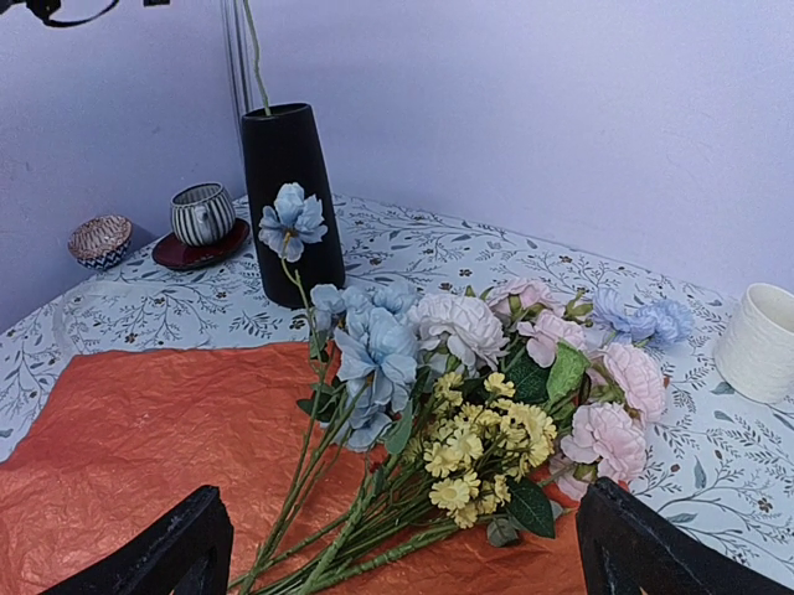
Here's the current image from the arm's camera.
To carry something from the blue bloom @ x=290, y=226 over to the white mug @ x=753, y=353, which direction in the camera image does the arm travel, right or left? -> Right
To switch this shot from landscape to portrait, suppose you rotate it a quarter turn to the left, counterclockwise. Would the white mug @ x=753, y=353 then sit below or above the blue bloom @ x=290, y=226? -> Above
